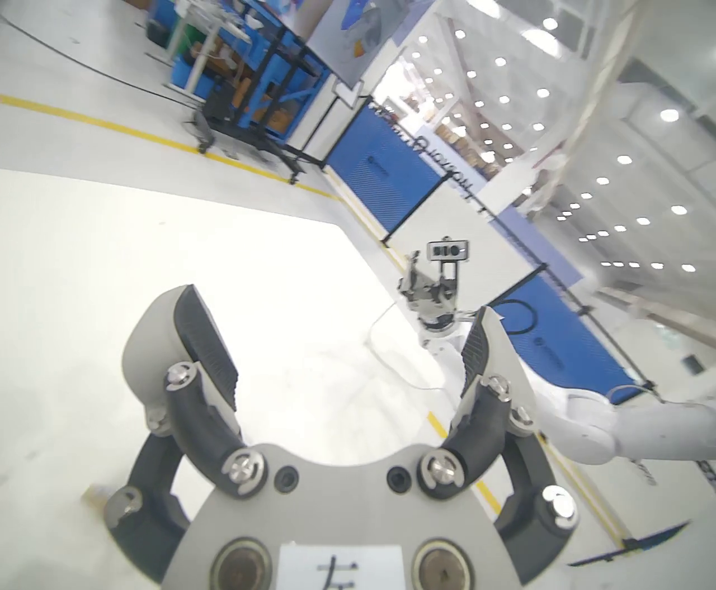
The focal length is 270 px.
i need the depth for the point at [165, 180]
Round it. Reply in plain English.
From the viewpoint of this photo, the point at [165, 180] is 151cm away.

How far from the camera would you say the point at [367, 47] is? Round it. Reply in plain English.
Along the camera's viewing axis, the point at [367, 47] is 214cm out.

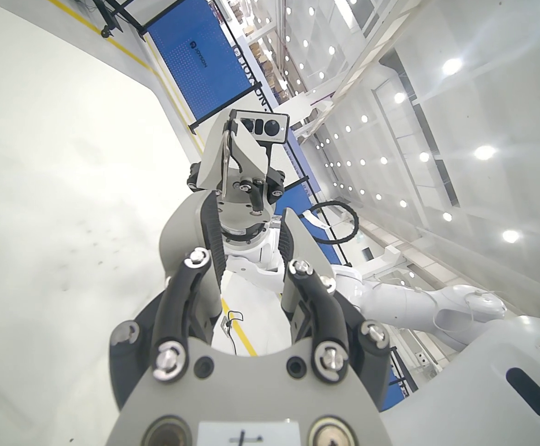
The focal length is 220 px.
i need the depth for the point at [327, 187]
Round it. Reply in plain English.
From the viewpoint of this photo, the point at [327, 187] is 738cm away.

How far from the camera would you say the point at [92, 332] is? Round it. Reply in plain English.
Along the camera's viewing axis, the point at [92, 332] is 22cm out.

